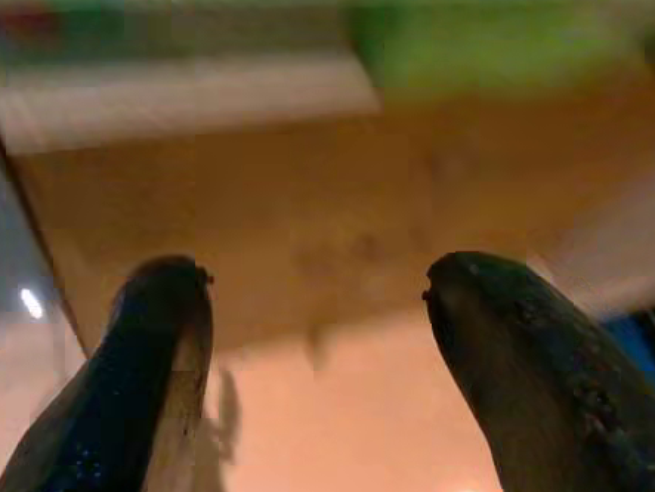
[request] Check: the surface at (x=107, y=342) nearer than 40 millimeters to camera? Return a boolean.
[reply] false
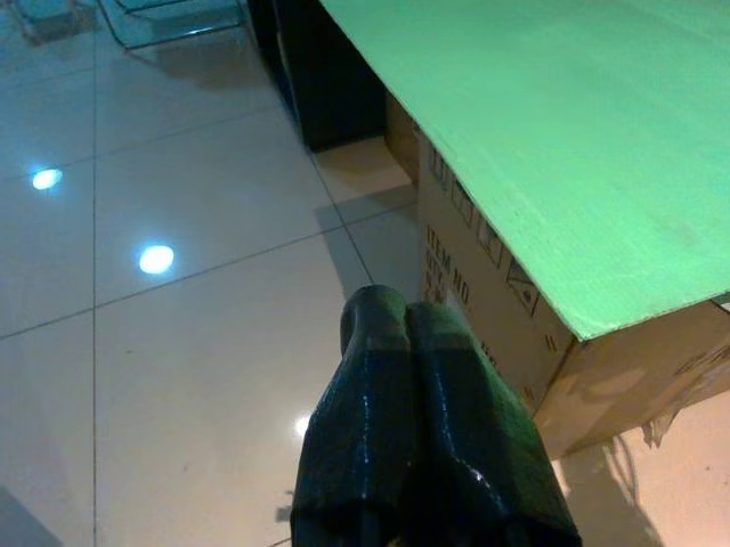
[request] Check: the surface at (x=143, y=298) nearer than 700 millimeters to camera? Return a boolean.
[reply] false
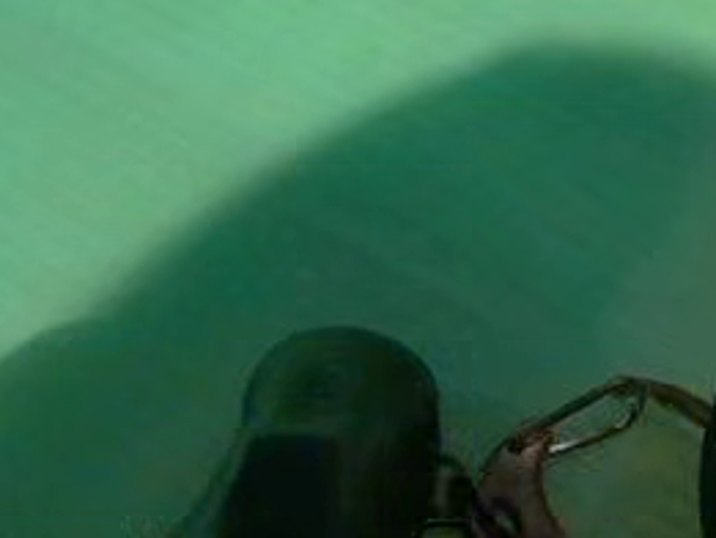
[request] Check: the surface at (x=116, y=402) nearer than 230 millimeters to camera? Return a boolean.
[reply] true
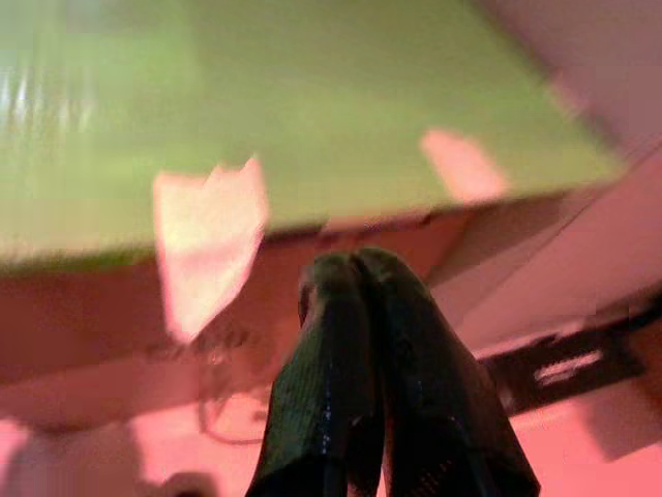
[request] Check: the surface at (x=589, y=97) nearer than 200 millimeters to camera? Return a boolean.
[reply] false
